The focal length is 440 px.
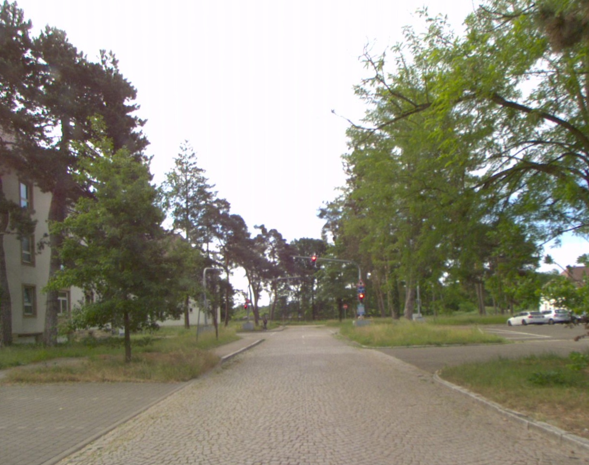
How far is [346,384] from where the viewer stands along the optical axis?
1042cm

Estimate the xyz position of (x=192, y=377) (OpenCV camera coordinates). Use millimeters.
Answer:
(-2910, 4113, 12016)

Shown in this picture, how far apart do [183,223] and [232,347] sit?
3436 centimetres

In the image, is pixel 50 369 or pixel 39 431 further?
pixel 50 369

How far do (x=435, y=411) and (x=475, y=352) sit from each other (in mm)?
10738

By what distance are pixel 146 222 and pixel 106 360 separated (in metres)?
6.11

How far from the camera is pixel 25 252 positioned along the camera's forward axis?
29.1 metres

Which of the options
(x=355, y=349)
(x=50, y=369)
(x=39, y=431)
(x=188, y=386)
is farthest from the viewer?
(x=355, y=349)

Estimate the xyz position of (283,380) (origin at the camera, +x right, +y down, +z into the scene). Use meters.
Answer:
(-0.29, 3.90, 11.17)

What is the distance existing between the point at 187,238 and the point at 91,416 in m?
50.2

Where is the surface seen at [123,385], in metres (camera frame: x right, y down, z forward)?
(-4.62, 4.11, 11.29)

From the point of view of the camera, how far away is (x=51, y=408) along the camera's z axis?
28.3 feet

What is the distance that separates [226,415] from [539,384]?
5527 mm

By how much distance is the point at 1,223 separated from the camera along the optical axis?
22134mm

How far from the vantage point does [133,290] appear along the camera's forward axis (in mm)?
13780

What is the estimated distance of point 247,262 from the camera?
60039 mm

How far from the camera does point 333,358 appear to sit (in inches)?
652

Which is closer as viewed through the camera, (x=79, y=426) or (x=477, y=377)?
(x=79, y=426)

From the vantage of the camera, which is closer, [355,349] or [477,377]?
[477,377]

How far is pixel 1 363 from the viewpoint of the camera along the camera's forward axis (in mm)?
14863

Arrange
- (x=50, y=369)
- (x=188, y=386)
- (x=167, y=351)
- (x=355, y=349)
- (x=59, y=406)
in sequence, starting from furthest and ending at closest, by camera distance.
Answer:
1. (x=355, y=349)
2. (x=167, y=351)
3. (x=50, y=369)
4. (x=188, y=386)
5. (x=59, y=406)

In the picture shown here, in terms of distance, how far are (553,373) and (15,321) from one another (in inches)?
1139

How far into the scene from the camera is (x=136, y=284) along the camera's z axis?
1367cm
